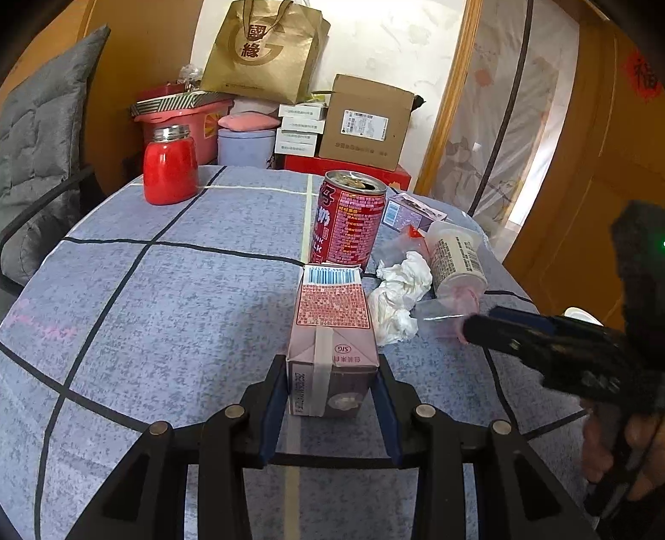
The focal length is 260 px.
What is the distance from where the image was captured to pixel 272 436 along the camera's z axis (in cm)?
7.0

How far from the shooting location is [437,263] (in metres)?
0.221

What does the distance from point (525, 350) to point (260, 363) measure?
0.150m

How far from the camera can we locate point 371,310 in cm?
17.4

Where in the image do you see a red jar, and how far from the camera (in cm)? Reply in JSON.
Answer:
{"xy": [170, 165], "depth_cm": 26.6}

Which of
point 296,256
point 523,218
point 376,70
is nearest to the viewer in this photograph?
point 296,256

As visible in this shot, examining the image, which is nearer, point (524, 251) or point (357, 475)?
point (357, 475)

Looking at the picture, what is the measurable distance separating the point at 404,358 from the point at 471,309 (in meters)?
0.061

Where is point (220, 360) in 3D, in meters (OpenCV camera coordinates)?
(-0.068, 0.053, 0.141)

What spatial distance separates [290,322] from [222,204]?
0.204 metres

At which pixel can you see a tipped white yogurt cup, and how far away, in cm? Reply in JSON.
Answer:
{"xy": [456, 261], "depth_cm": 20.5}

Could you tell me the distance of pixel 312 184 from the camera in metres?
0.400

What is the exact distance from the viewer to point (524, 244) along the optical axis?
122.3 cm

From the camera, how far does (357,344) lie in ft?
0.326

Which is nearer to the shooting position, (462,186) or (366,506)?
(366,506)

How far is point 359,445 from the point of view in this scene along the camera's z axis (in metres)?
0.114

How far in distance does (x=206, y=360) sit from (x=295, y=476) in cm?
8.5

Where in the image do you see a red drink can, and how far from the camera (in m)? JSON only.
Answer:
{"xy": [349, 219], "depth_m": 0.182}

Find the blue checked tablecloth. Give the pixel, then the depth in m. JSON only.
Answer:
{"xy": [164, 301], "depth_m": 0.165}

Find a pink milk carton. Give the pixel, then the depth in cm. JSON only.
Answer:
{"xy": [332, 335], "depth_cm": 10.2}

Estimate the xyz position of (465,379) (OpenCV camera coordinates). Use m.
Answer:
(0.098, 0.078, 0.161)

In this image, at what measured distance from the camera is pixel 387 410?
0.078 metres
